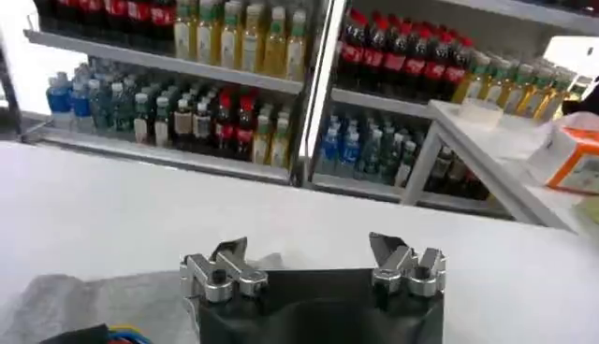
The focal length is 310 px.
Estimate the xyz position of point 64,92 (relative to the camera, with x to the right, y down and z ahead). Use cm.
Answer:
(-83.9, -30.1, 107.5)

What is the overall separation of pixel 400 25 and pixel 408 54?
0.10 m

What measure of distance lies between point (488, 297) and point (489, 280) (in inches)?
0.92

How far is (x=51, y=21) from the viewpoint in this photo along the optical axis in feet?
3.22

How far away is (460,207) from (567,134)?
0.72 m

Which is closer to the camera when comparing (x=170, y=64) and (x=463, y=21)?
(x=170, y=64)

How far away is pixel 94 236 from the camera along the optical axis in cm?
25.1

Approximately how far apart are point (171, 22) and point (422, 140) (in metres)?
0.98

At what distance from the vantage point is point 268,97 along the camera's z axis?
126.2 cm

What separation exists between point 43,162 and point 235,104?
859 mm

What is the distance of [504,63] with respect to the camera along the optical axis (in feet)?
3.37

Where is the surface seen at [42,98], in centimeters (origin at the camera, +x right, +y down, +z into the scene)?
(-96.6, -29.3, 113.4)

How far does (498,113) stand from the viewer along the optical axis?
79.6cm

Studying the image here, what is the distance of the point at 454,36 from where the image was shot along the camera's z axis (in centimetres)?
108.0

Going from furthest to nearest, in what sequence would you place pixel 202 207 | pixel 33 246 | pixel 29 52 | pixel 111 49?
1. pixel 29 52
2. pixel 111 49
3. pixel 202 207
4. pixel 33 246

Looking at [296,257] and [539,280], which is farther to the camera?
[539,280]

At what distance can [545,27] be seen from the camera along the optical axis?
127.1cm

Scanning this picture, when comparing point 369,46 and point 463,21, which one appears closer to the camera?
point 369,46

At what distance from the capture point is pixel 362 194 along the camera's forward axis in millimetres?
1178

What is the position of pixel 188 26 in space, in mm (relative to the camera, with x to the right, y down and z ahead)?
(-360, -475, 966)

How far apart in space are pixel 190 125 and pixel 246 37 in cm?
36.7

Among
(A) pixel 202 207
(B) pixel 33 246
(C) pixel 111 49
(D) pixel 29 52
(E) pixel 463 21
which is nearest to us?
(B) pixel 33 246

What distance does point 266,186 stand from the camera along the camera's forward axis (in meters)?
0.36
